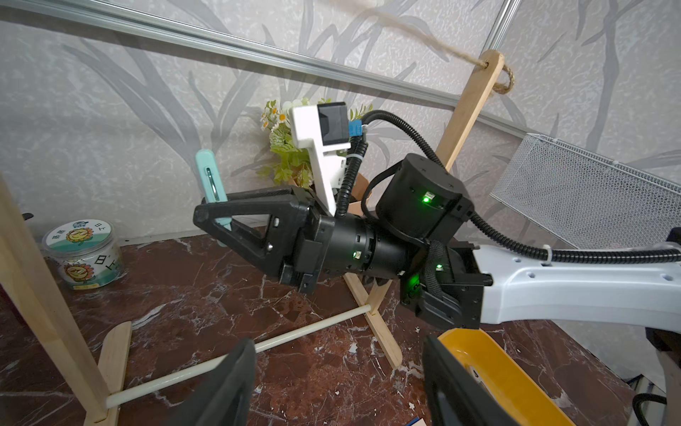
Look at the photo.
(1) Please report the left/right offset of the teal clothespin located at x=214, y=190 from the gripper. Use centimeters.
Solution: About 9.6 cm left.
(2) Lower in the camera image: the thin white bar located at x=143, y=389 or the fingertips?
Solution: In the camera image, the thin white bar located at x=143, y=389 appears lower than the fingertips.
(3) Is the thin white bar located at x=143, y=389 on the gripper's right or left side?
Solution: From what I can see, left.
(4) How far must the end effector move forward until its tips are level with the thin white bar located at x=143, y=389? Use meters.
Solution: Estimated 0.117 m.
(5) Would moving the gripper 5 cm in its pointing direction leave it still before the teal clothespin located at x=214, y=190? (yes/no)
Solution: Yes.
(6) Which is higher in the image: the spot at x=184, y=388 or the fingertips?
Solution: The fingertips are higher in the image.
